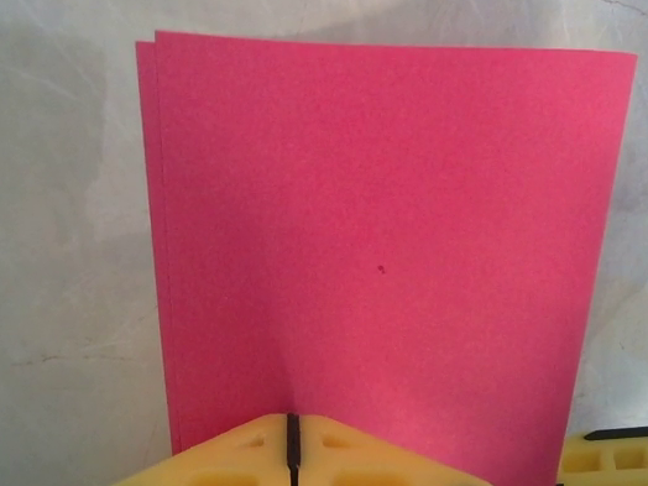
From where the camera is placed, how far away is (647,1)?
0.131m

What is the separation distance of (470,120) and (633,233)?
92 millimetres

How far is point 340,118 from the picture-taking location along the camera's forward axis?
0.081 meters

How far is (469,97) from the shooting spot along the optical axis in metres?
0.094

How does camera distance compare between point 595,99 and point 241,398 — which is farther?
point 595,99

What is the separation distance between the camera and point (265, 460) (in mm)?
70

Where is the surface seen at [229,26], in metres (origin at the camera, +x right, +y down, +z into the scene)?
(-0.014, -0.032, 0.071)

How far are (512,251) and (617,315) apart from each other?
3.11 inches

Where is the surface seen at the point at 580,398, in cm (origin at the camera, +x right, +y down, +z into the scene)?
(8.3, 5.0, 16.0)

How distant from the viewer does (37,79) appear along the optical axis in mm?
58

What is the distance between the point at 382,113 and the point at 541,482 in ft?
0.355

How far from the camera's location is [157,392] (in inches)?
2.99

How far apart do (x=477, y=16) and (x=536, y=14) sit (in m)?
0.018

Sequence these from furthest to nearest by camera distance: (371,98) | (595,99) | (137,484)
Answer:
(595,99) → (371,98) → (137,484)

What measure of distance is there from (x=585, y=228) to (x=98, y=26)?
110 mm

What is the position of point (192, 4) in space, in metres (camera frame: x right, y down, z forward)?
(-0.018, -0.033, 0.067)

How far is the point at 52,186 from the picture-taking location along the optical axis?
0.202 feet

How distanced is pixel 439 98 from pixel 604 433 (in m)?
0.118

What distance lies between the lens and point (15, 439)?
6.5 cm

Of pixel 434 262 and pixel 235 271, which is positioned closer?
pixel 235 271

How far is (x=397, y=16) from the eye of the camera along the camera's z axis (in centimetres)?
8.8

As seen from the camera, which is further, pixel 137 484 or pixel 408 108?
pixel 408 108

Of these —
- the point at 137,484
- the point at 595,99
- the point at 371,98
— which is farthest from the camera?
the point at 595,99
